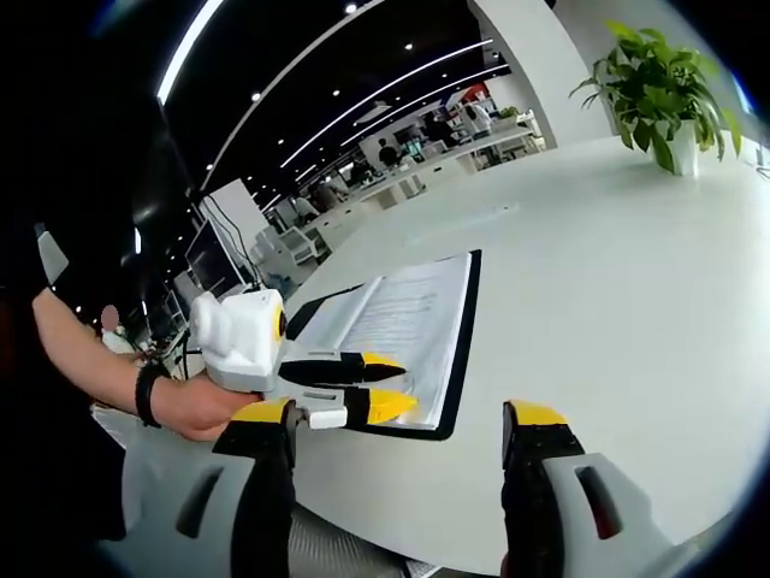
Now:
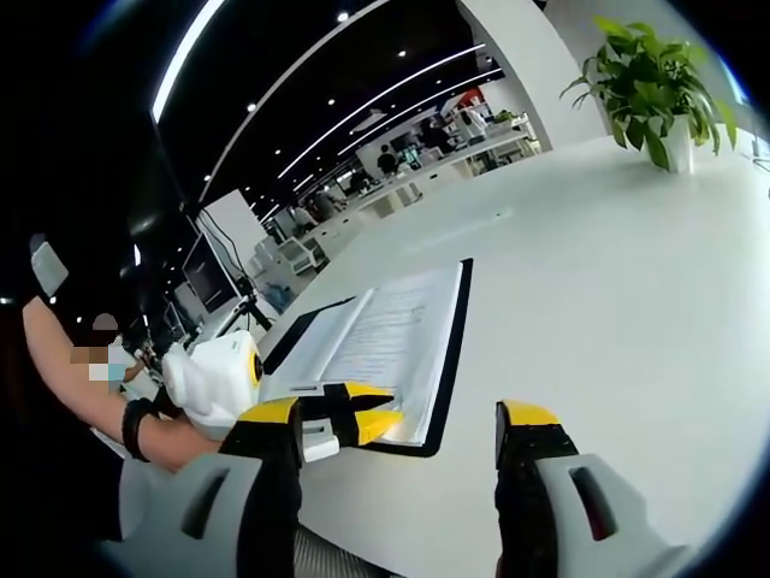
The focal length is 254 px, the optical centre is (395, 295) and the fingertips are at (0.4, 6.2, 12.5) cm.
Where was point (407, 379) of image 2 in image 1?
[419, 364]
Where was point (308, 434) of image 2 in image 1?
[320, 399]
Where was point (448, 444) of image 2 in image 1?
[460, 430]
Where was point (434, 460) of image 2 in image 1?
[447, 444]
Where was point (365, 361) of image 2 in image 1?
[375, 346]
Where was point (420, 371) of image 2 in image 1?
[432, 357]
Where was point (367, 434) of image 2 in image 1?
[378, 413]
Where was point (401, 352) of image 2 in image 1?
[412, 338]
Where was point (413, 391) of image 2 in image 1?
[425, 377]
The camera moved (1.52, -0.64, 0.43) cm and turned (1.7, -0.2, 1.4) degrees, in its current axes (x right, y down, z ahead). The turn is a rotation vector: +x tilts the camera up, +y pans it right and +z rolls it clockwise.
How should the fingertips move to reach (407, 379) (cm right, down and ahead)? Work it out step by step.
In image 1: (419, 364)
Lens distortion: small
Without the rotation = (419, 364) rotated by (-1.7, 0.2, -1.4) degrees = (422, 372)
Shift in x = 422 - 407 = 15 px
Pixels from centre = 422 - 395 = 27 px
Depth = (focal length · move right - pixels from centre · move ahead) / shift = (254 · 1.52 - 27 · 0.43) / 15 = (386.08 - 11.61) / 15 = 374.47 / 15 = 25.0 cm
Right of the camera ≈ 1.3 cm
Down from the camera ≈ 8.5 cm
From the fingertips = (right, down, depth) - fingertips = (1.3, 8.5, 25.0) - (0.4, 6.2, 12.5) = (0.9, 2.3, 12.5) cm
Is that point where the fingertips would close? no
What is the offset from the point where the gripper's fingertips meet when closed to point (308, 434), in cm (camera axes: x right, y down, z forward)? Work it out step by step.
In image 1: (320, 399)
Lens distortion: too large to triangulate
Depth by eye ≈ 17.5 cm
Right of the camera ≈ -7.0 cm
Down from the camera ≈ 11.2 cm
From the fingertips = (right, down, depth) - fingertips = (-7.0, 11.2, 17.5) - (0.4, 6.2, 12.5) = (-7.4, 5.0, 5.0) cm
Is that point where the fingertips would close? no
